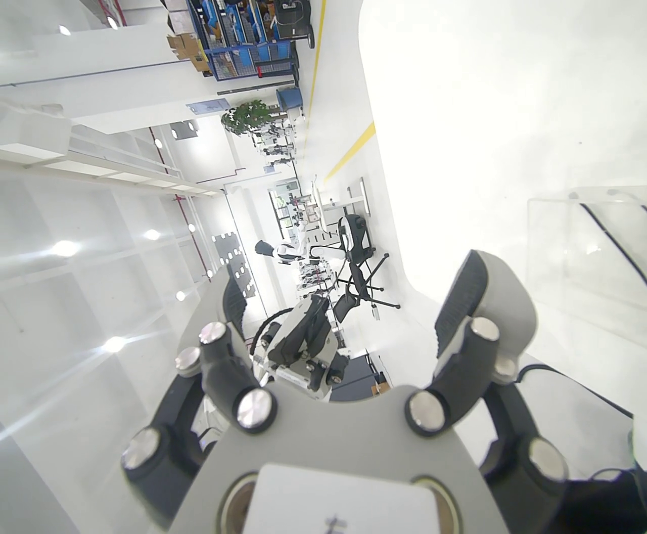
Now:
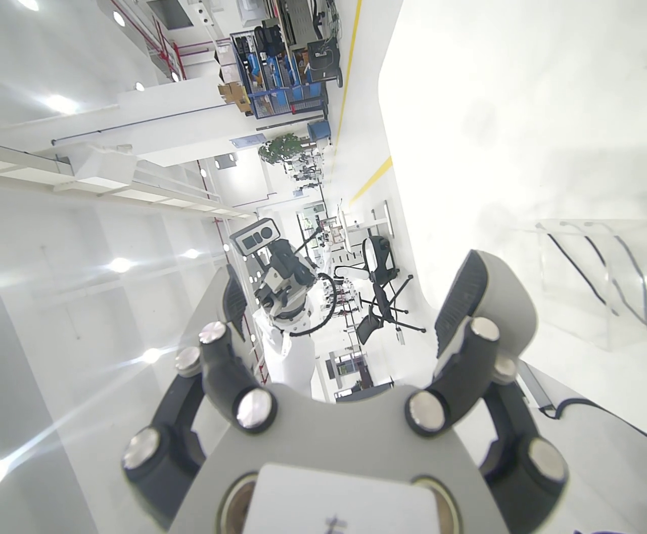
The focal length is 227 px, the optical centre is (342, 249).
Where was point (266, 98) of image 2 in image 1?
[226, 56]
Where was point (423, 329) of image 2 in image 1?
[398, 306]
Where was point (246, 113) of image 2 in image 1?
[204, 73]
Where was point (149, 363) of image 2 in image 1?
[112, 353]
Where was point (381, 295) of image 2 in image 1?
[358, 274]
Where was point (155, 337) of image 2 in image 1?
[116, 326]
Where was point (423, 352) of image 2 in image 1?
[397, 327]
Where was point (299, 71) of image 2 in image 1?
[264, 25]
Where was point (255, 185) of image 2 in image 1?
[220, 159]
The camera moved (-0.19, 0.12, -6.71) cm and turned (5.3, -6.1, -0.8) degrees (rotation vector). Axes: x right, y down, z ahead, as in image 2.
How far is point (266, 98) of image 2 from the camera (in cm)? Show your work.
Same point in image 1: (226, 56)
Lens distortion: small
Without the rotation = (226, 56) rotated by (-5.3, 6.1, 0.8) degrees = (264, 96)
Parallax in x = 264 − 266 = -2 px, too small to triangulate
Estimated depth ≈ 451.8 cm
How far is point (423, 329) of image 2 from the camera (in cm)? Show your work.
Same point in image 1: (398, 306)
Lens distortion: small
Without the rotation = (398, 306) rotated by (-5.3, 6.1, 0.8) degrees = (425, 332)
Parallax in y = 332 − 329 = 3 px, too small to triangulate
Estimated depth ≈ 263.1 cm
